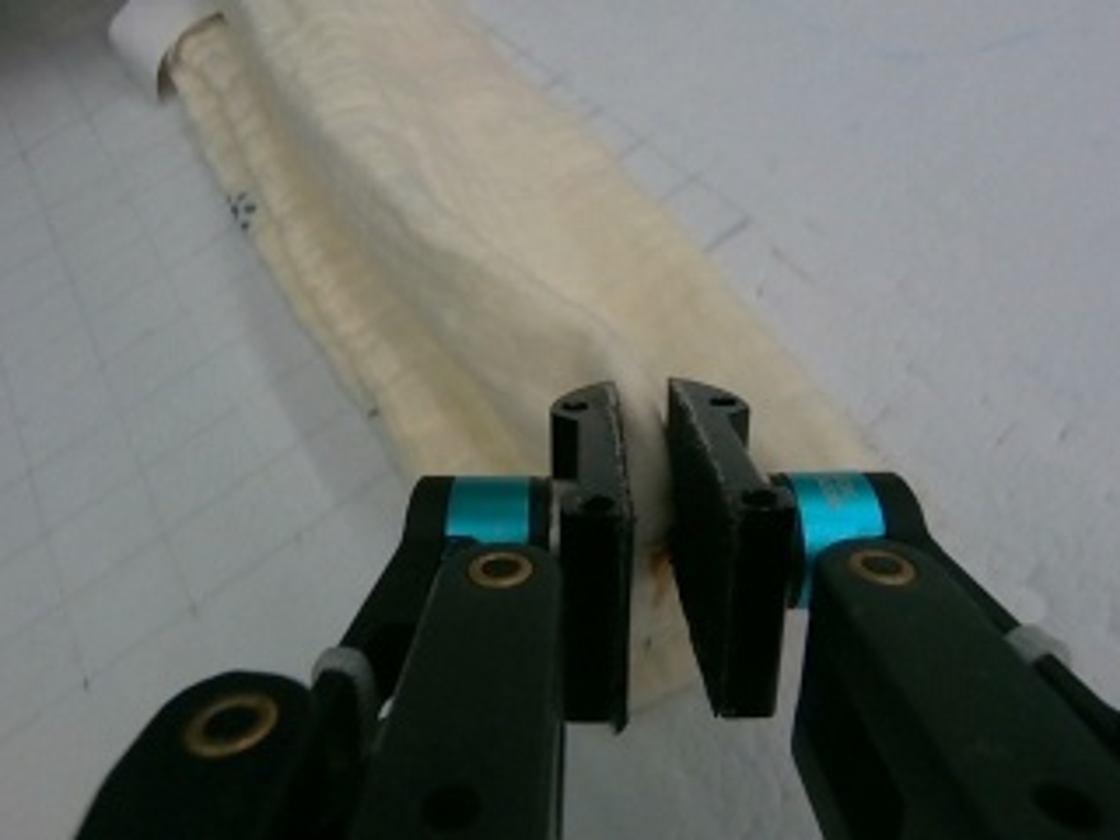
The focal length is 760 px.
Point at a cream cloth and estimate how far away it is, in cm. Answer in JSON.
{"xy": [495, 278], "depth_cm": 13.3}
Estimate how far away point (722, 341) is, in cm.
14.3
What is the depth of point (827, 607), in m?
0.066
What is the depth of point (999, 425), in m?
0.134
